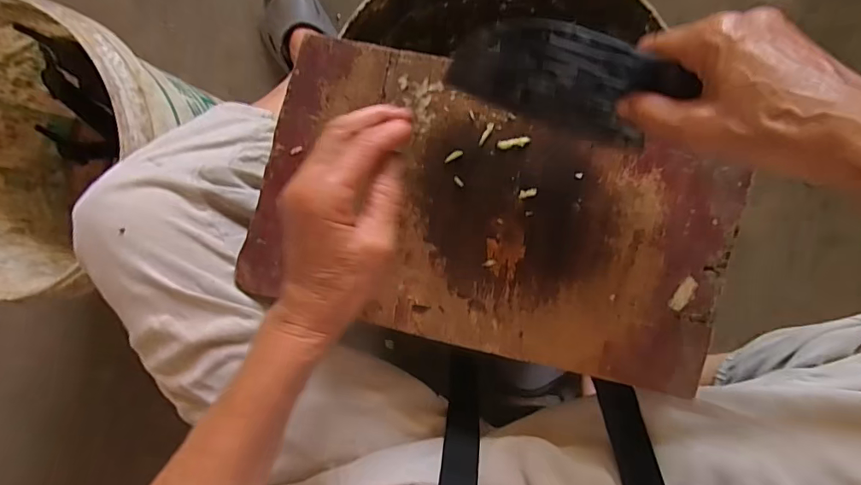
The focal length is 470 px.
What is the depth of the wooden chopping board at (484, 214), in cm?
36.6
